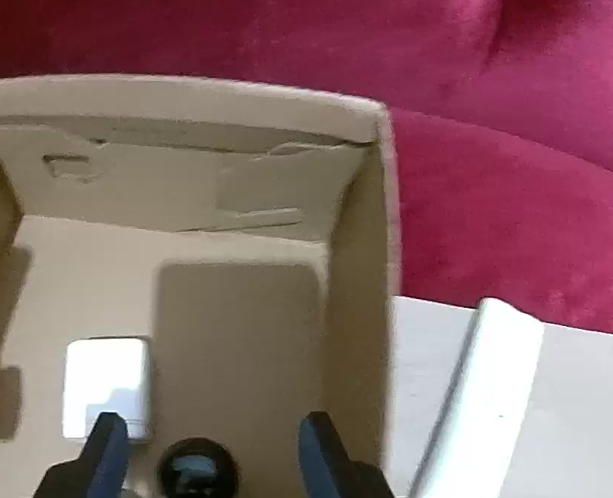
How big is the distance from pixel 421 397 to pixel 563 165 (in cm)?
26.6

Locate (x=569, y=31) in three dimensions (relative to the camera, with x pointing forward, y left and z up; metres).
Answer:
(0.308, -0.226, 0.183)

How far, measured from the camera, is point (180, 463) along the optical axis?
6.98 inches

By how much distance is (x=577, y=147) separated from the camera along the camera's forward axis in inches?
15.16

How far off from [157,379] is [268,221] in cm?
10.9

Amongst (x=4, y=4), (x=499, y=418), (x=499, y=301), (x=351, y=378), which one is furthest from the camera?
(x=4, y=4)

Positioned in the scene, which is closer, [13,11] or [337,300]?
[337,300]

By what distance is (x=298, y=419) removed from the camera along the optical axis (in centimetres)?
22.8

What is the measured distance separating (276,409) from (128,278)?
0.114 meters

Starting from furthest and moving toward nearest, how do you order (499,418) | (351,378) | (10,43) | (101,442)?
(10,43) > (499,418) > (351,378) > (101,442)

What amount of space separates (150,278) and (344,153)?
5.20 inches

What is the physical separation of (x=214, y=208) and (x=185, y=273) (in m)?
0.042

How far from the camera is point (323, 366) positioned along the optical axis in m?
0.243

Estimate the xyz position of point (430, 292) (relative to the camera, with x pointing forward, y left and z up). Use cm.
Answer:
(28.0, -7.8, -2.5)

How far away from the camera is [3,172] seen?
231 mm

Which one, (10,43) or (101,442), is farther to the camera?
(10,43)

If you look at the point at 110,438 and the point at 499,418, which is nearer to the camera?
the point at 110,438

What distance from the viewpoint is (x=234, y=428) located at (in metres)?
0.220

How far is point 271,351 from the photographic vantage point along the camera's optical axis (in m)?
0.245

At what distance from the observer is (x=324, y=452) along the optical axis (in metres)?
0.097

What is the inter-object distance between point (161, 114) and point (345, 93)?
22.3cm

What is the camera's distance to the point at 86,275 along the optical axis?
0.826ft

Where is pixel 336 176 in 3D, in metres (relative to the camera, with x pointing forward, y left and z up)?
(0.227, -0.016, 0.036)
